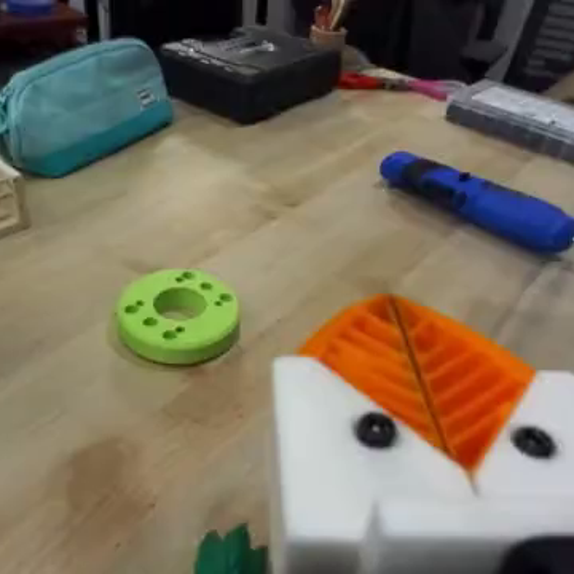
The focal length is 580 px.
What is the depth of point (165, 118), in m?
0.706
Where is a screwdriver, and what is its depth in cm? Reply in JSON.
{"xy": [512, 214], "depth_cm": 54.4}
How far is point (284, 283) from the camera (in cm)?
48.3
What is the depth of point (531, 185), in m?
0.681
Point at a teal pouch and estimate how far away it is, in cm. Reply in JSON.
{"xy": [83, 104], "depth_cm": 60.0}
